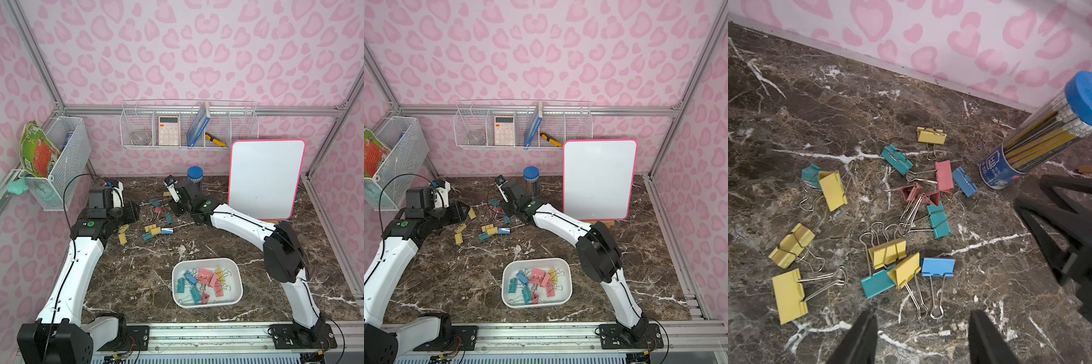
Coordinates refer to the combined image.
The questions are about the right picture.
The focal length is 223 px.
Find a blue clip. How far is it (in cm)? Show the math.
Location: (937, 267)
Opposite edges: (922, 266), (954, 266)
Size in pixels = 954 - 922 = 32 px
Physical size ≈ 5.0 cm
Distance from the camera = focal length × physical size / size in pixels = 223 × 5.0 / 32 = 34.8 cm
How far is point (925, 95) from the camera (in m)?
0.448
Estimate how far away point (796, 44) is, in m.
0.391
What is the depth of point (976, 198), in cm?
40.9
